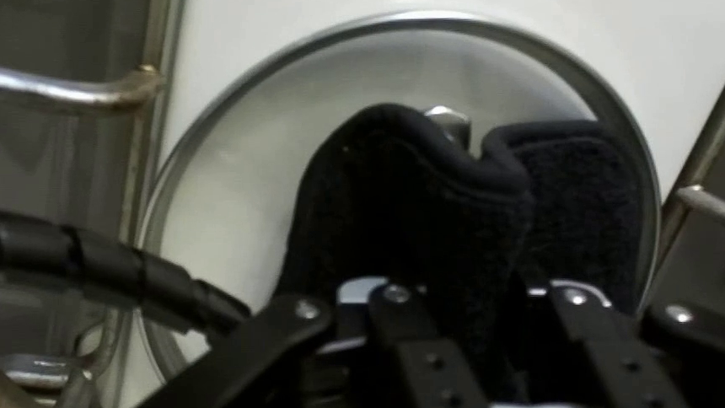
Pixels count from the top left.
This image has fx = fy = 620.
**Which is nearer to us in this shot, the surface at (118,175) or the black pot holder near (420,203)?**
The black pot holder near (420,203).

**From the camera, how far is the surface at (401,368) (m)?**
0.097 m.

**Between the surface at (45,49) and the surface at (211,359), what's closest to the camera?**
The surface at (211,359).

